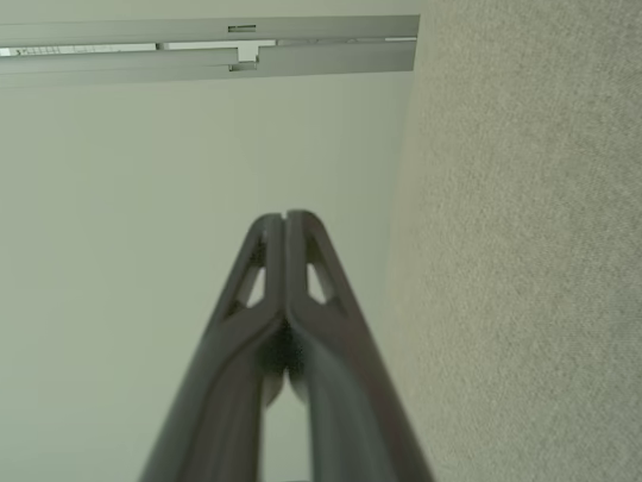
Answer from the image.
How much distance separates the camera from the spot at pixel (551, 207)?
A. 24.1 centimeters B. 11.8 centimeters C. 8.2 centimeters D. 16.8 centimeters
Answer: A
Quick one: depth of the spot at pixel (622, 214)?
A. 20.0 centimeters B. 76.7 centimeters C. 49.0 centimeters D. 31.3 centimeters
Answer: A
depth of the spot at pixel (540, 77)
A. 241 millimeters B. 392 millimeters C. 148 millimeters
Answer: A
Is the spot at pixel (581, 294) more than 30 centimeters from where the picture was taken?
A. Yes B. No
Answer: B
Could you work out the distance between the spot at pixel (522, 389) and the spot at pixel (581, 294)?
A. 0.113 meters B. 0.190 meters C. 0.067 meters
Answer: C
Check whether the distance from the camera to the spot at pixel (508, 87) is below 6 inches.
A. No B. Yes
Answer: A
